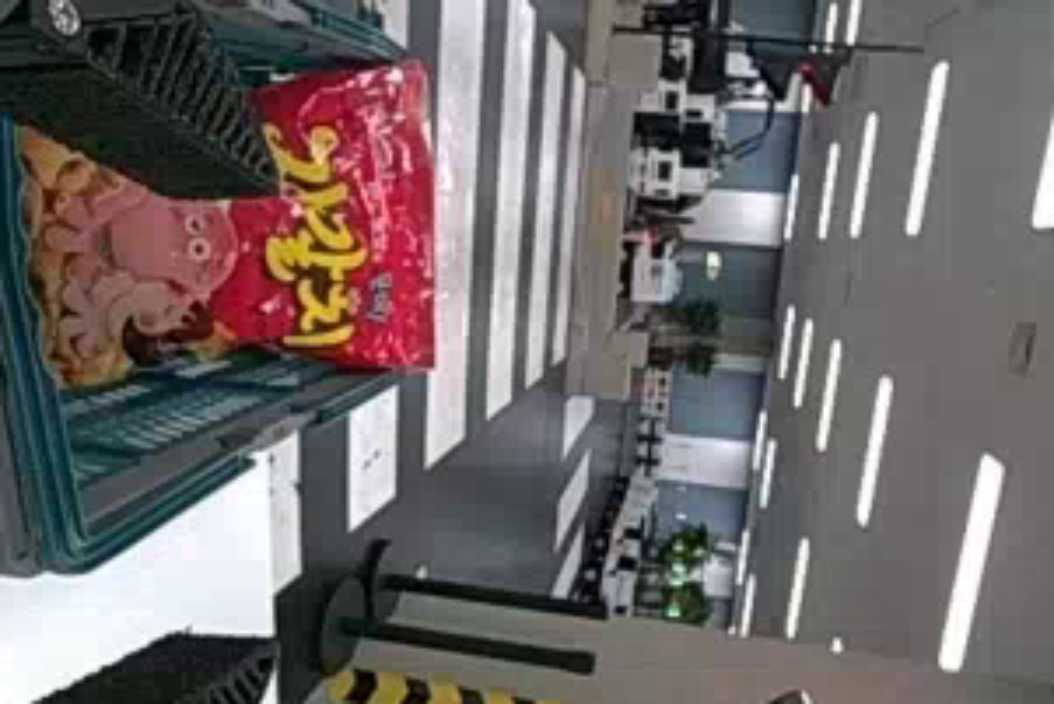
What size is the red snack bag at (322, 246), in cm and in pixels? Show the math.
True size ≈ 15.1 cm
Edge pixels: (322, 75), (322, 355)
Apparent size = 355 - 75 = 280 px
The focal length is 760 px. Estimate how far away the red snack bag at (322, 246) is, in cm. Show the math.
Distance from the camera = focal length · true size / apparent size = 760 · 15.1 / 280 = 41.0 cm
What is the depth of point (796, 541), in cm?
933.4
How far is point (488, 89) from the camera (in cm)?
355.3
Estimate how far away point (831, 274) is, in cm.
925.9
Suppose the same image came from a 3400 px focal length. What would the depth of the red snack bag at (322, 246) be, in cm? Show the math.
Distance from the camera = focal length · true size / apparent size = 3400 · 15.1 / 280 = 183.4 cm
